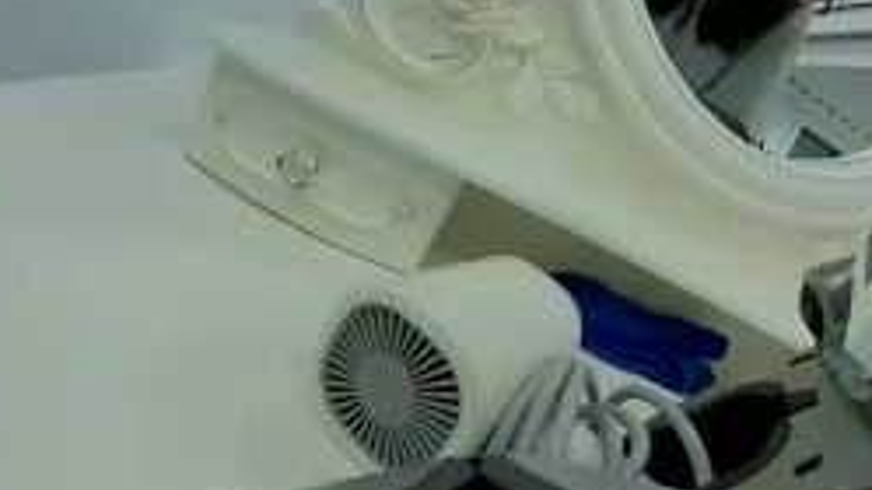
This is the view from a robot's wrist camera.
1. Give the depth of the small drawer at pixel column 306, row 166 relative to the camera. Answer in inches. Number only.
11.9
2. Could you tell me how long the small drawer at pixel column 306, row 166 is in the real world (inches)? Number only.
6.6
